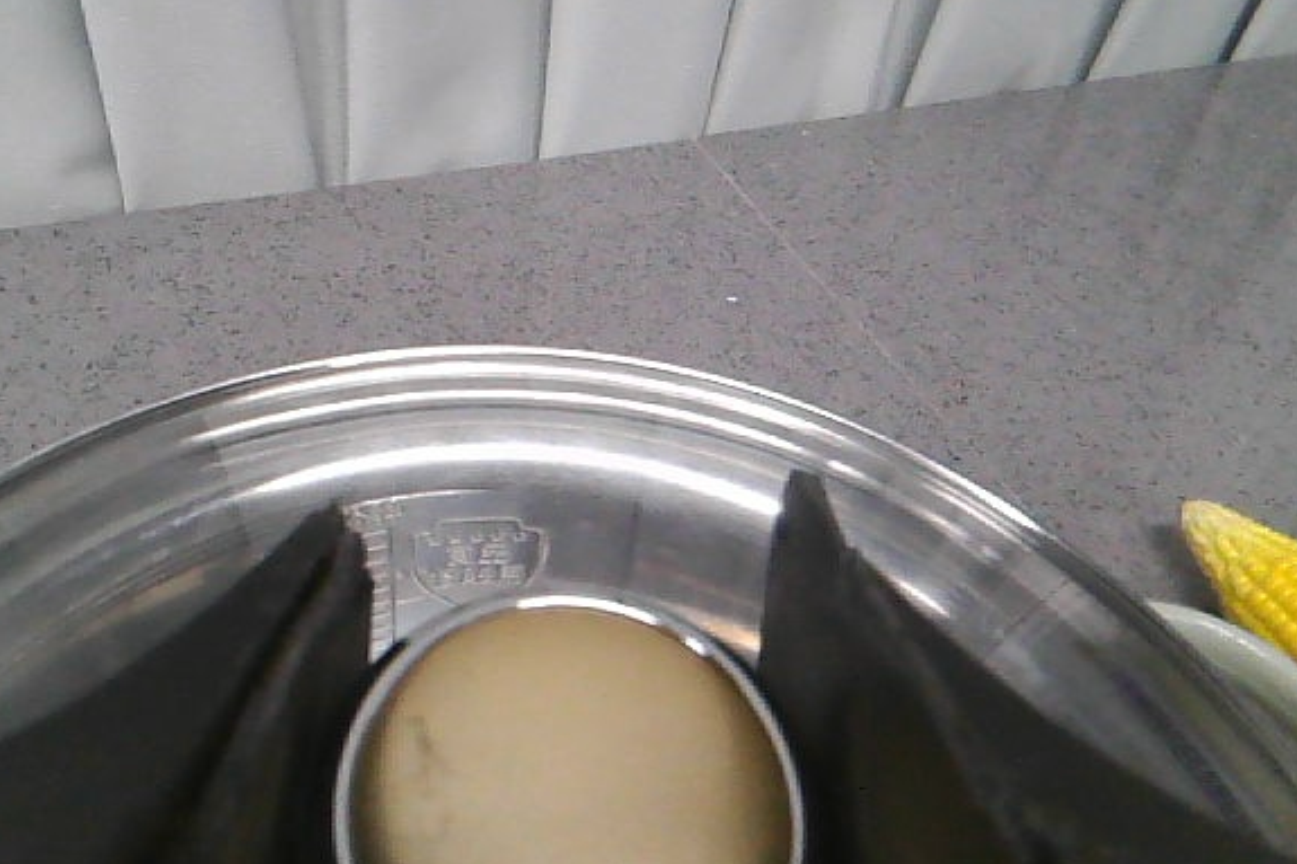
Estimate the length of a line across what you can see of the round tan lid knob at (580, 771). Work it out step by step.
Actual size ≈ 4.0 cm
Endpoints: (339, 771), (795, 771)
Size in pixels = 795 - 339 = 456 px
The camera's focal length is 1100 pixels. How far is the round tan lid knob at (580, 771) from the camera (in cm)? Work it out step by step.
Depth = focal length · actual size / size in pixels = 1100 · 4.0 / 456 = 9.6 cm
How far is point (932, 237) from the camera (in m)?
0.528
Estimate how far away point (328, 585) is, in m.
0.105
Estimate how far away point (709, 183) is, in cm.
54.7
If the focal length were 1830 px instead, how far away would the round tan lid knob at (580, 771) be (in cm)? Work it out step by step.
Depth = focal length · actual size / size in pixels = 1830 · 4.0 / 456 = 16.1 cm
